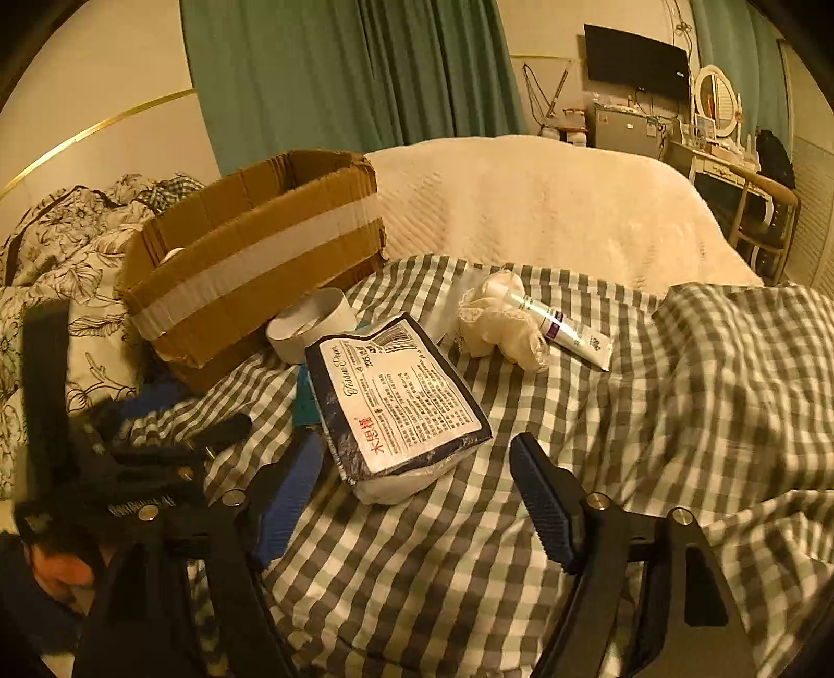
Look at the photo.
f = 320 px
Operator: Name the side of the white tube where the tissue pack isn't, left or right.
Robot: right
Operator: If the picture were gradually cropped from its left side, which of the tissue pack or the white tube would survive longer?
Robot: the white tube
Operator: If I flick the box at <250, 245> sideways toward whichever left-or-right border of the image is closest, does it go right or left?
Robot: left
